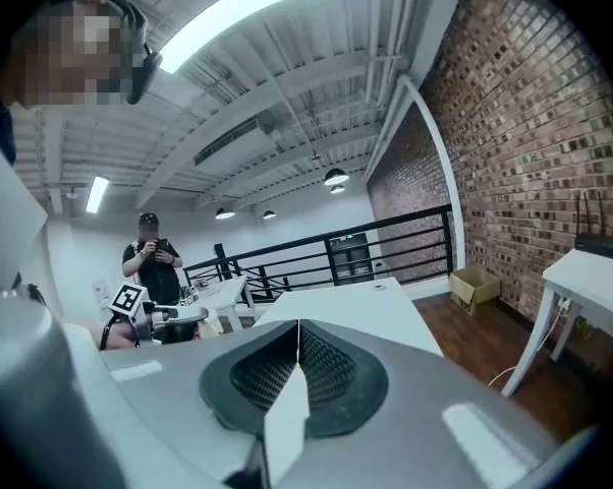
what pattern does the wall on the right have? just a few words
reddish-brown brick pattern
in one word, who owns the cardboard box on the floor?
unknown
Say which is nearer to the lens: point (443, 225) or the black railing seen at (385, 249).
point (443, 225)
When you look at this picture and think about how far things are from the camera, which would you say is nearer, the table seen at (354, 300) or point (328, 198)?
the table seen at (354, 300)
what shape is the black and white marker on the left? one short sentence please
it's square.
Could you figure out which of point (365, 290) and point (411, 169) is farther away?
point (411, 169)
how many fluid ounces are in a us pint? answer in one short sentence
there are 16 fluid ounces in a us pint.
